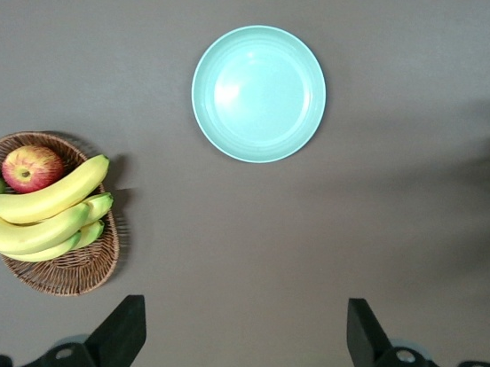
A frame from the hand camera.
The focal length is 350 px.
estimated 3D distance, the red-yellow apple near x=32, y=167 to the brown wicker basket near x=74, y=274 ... 8.0 in.
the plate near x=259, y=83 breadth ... 7.8 in.
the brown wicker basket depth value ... 23.2 in.
